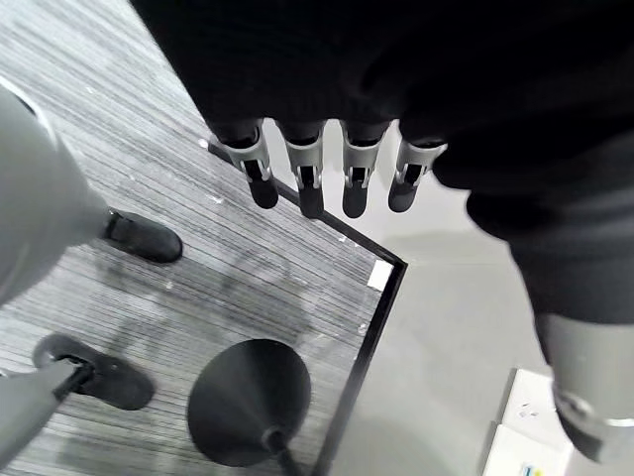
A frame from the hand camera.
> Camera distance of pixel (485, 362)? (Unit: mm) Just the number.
487
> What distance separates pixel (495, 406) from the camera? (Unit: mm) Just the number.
448
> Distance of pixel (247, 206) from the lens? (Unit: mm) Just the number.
630
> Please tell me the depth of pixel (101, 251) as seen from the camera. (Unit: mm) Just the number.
520
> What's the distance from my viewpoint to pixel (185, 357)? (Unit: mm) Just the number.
582
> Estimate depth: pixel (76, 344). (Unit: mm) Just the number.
507
